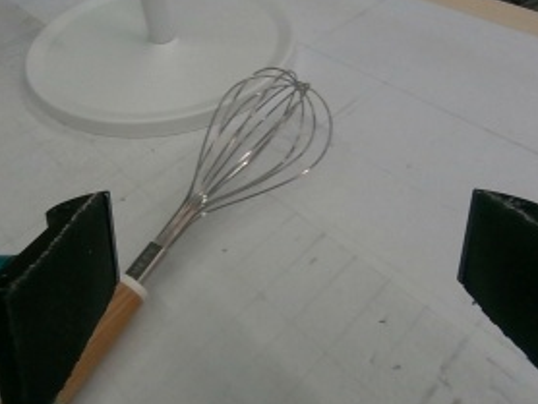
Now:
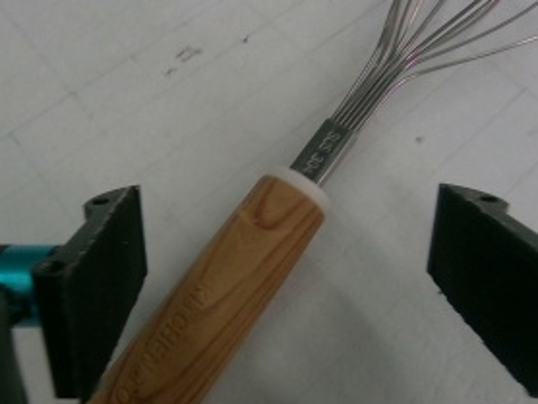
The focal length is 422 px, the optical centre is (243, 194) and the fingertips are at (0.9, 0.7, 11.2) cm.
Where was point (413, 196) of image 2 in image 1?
[216, 285]
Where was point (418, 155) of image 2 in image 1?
[223, 260]
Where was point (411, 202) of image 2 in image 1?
[214, 289]
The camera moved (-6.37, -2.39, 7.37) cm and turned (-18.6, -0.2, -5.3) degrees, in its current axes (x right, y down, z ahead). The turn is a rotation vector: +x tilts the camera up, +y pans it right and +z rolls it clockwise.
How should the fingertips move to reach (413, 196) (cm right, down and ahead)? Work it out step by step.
Same point in image 1: (216, 285)
Lens distortion: small
Corrected for the turn = (216, 285) rotated by (18.6, 0.2, 5.3) degrees = (216, 144)
Disparity in x = 216 − 413 = -197 px
Pixels from centre = 216 − 243 = -27 px
Depth = (focal length × move right − pixels from centre × move ahead) ÷ disparity = (422 × (-6.37) − (-27) × 7.37) ÷ (-197) = (-2688.14 − (-198.99)) ÷ (-197) = -2489.15 ÷ (-197) = 12.6 cm
Right of the camera = (x − centre x) × depth ÷ focal length = (413 − 243) × 12.6 ÷ 422 = 5.1 cm
Down from the camera = (y − centre y) × depth ÷ focal length = (196 − 194) × 12.6 ÷ 422 = 0.1 cm
From the fingertips = (right, down, depth) − fingertips = (5.1, 0.1, 12.6) − (0.9, 0.7, 11.2) = (4.2, -0.6, 1.4) cm
Between the fingers? maybe
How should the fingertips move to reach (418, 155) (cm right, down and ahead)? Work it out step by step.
Same point in image 1: (223, 260)
Lens distortion: small
Corrected for the turn = (223, 260) rotated by (18.6, 0.2, 5.3) degrees = (225, 120)
Disparity in x = 225 − 418 = -193 px
Pixels from centre = 225 − 243 = -18 px
Depth = (focal length × move right − pixels from centre × move ahead) ÷ disparity = (422 × (-6.37) − (-18) × 7.37) ÷ (-193) = (-2688.14 − (-132.66)) ÷ (-193) = -2555.48 ÷ (-193) = 13.2 cm
Right of the camera = (x − centre x) × depth ÷ focal length = (418 − 243) × 13.2 ÷ 422 = 5.5 cm
Down from the camera = (y − centre y) × depth ÷ focal length = (155 − 194) × 13.2 ÷ 422 = -1.2 cm
From the fingertips = (right, down, depth) − fingertips = (5.5, -1.2, 13.2) − (0.9, 0.7, 11.2) = (4.6, -1.9, 2.0) cm
Between the fingers? no
